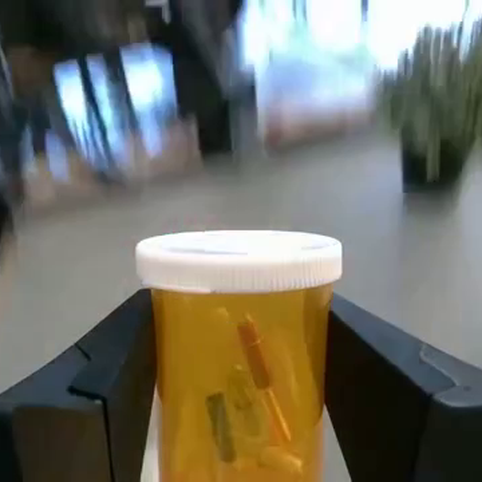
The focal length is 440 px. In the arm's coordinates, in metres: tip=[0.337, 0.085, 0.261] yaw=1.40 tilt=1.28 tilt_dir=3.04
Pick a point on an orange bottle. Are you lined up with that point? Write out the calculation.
Orange bottle: pixel (241, 354)
Going straight down, the gripper lands at: (245, 314)
Error right in the image ~ 0.000 m
Error up in the image ~ -0.023 m
Image right, in the arm's axes = (cos(yaw), sin(yaw)) = (cos(1.40), sin(1.40)) = (0.170, 0.985)
Image up, in the arm's axes = (-sin(yaw), cos(yaw)) = (-0.985, 0.170)
Move = error right * image right + error up * image up = 0.000 * (0.170, 0.985) + (-0.023) * (-0.985, 0.170) = (0.023, -0.004) m
New position = tip + move = (0.337, 0.085) + (0.023, -0.004) = (0.360, 0.081) m
Length of the move = sqrt(0.023**2 + (-0.004)**2) = 0.023 m
Lined up (within 0.02 m)? 0.023 >= 0.02, so no
